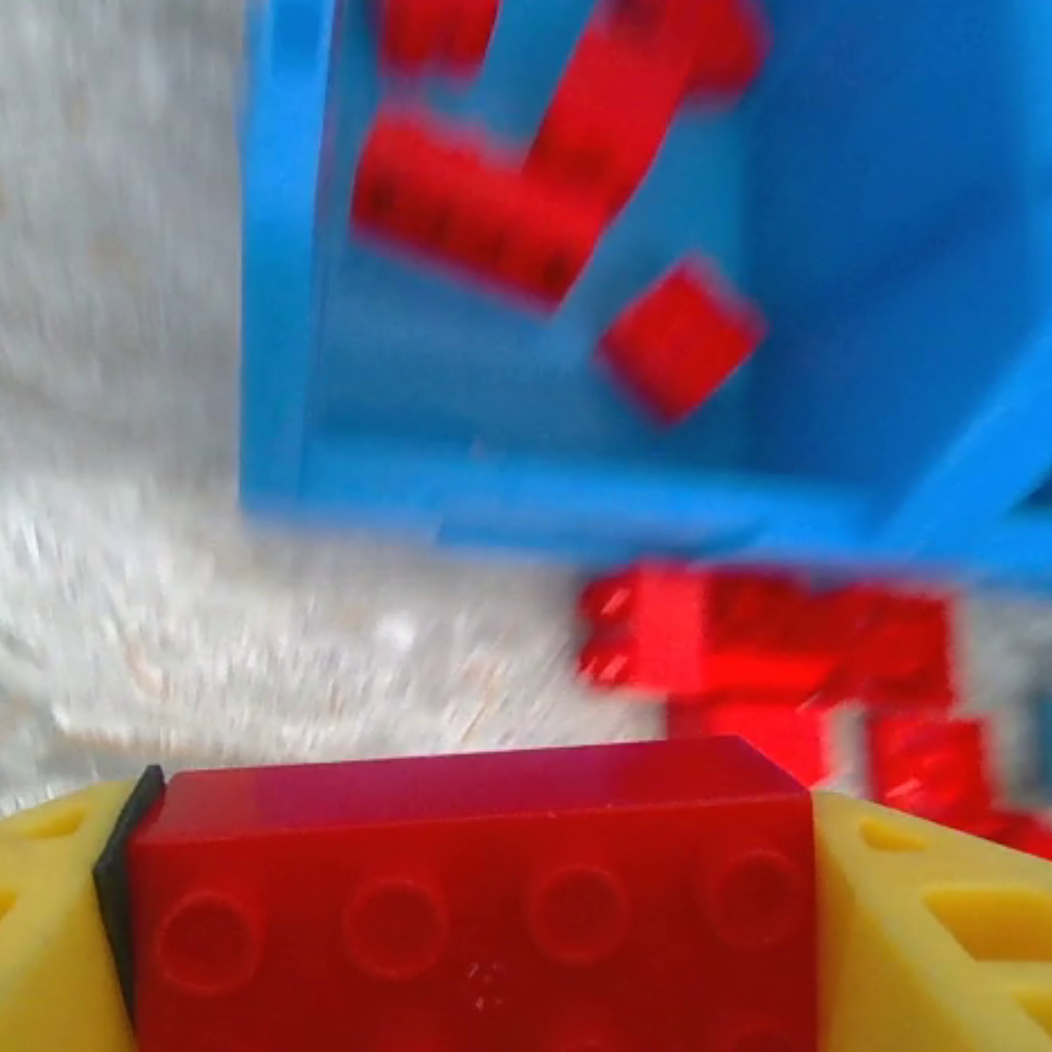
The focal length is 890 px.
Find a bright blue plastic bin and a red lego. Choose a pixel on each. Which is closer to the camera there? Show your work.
Bright blue plastic bin: pixel (924, 195), depth ≈ 19.2 cm
Red lego: pixel (563, 899), depth ≈ 7.5 cm
Comparison: 7.5 < 19.2
Closer to the camera: red lego
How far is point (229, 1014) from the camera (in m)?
0.074
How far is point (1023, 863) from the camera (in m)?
0.072
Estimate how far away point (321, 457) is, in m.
0.181
